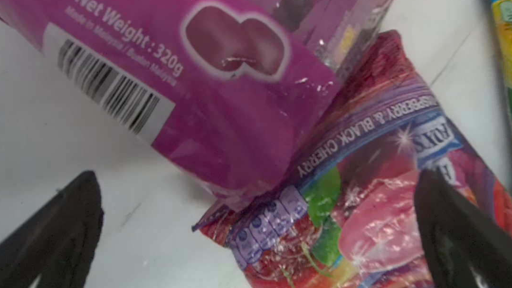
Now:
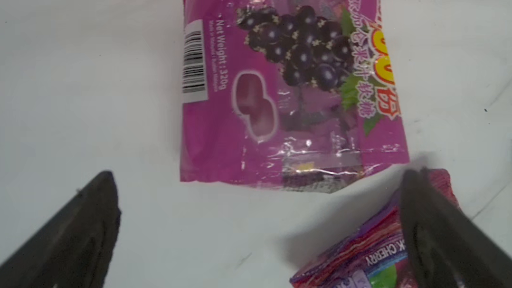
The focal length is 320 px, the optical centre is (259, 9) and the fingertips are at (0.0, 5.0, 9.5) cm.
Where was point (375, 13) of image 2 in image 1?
out of view
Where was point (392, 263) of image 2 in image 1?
[332, 165]
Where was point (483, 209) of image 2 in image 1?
[444, 69]
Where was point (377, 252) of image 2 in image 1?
[313, 155]
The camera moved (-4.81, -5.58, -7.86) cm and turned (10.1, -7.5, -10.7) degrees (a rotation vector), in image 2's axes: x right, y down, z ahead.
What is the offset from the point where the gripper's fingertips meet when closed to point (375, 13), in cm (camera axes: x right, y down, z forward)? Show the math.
Same point in image 1: out of view, so can't triangulate
Depth by eye ≈ 21.4 cm
Right of the camera = (x - centre x) · depth / focal length = (375 - 259) · 21.4 / 320 = 7.8 cm
Down from the camera = (y - centre y) · depth / focal length = (13 - 9) · 21.4 / 320 = 0.3 cm
Offset = (right, down, depth) - fingertips = (7.8, 0.3, 21.4) - (0.0, 5.0, 9.5) = (7.8, -4.7, 11.9) cm
If I closed now, would that point be between the fingertips? no
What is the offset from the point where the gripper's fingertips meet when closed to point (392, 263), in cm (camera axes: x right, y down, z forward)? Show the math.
Same point in image 1: (332, 165)
Lens distortion: small
Without the rotation = (332, 165) rotated by (-10.1, 7.5, 10.7) degrees = (348, 267)
Shift in x = 348 - 392 = -44 px
Pixels from centre = 348 - 259 = 89 px
Depth = (focal length · move right - pixels from centre · move ahead) / shift = (320 · (-4.81) - 89 · (-7.86)) / (-44) = (-1539.2 - (-699.54)) / (-44) = -839.66 / (-44) = 19.1 cm
Right of the camera ≈ 7.9 cm
Down from the camera ≈ 14.2 cm
Offset = (right, down, depth) - fingertips = (7.9, 14.2, 19.1) - (0.0, 5.0, 9.5) = (7.9, 9.2, 9.6) cm
If I closed now, would that point be between the fingertips? no
